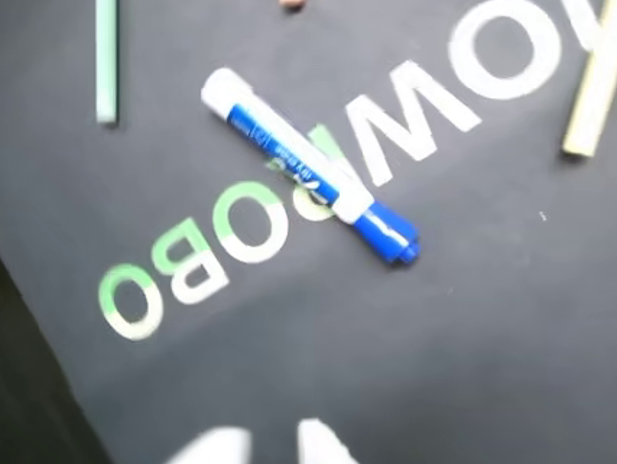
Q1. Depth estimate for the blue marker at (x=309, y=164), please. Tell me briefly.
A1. Around 0.218 m.

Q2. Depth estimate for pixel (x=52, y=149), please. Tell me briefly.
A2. Looks like 0.268 m.

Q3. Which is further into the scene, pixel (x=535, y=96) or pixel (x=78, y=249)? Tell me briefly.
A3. Probably pixel (x=78, y=249).

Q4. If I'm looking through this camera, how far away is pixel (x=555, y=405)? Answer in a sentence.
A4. The camera is 0.223 m from pixel (x=555, y=405).

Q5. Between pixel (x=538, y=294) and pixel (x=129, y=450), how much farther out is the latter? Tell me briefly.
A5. About 0.062 m further away.

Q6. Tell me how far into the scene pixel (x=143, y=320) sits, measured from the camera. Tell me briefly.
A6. Around 0.268 m.

